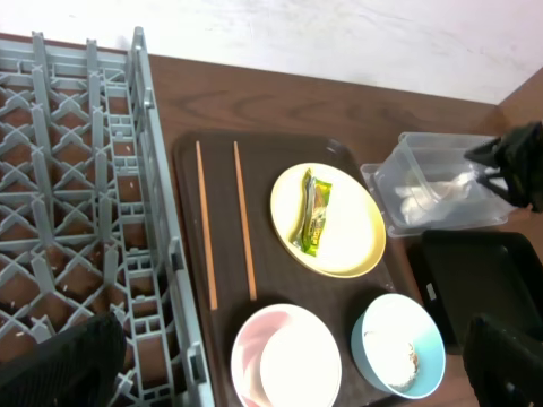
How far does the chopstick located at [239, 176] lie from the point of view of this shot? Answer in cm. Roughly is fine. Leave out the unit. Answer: 52
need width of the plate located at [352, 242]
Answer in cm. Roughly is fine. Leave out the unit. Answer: 19
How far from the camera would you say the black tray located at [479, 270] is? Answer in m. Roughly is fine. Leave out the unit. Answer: 0.62
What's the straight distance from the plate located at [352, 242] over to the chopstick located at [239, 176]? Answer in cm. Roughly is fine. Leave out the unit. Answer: 19
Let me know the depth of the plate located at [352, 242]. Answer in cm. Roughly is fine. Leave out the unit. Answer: 54
